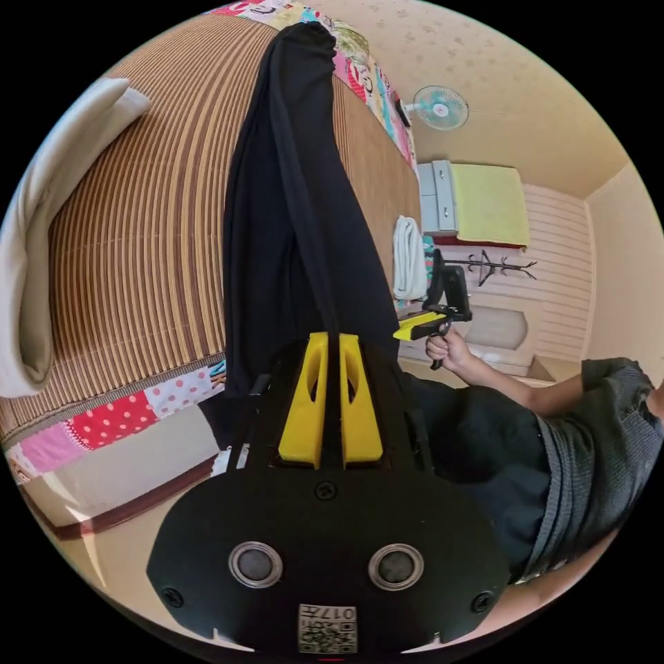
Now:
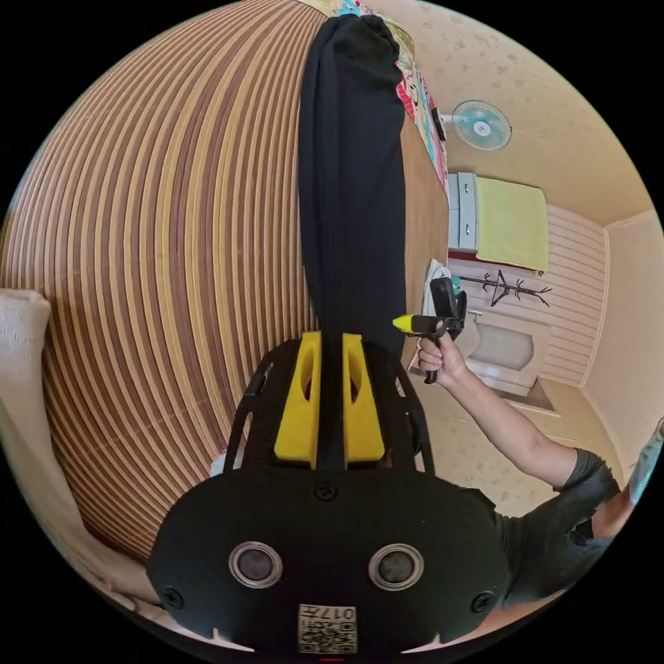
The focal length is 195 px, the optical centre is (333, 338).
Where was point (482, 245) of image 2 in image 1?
[462, 227]
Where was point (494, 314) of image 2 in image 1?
[483, 294]
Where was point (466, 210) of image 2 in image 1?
[443, 195]
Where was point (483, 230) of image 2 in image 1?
[461, 212]
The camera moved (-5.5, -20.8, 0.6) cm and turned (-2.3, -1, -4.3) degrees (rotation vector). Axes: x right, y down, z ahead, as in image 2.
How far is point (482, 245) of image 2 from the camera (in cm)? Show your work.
Same point in image 1: (462, 227)
Lens distortion: too large to triangulate
Depth by eye: about 171.0 cm
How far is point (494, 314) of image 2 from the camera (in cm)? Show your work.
Same point in image 1: (483, 294)
Lens distortion: too large to triangulate
Depth by eye: about 214.3 cm
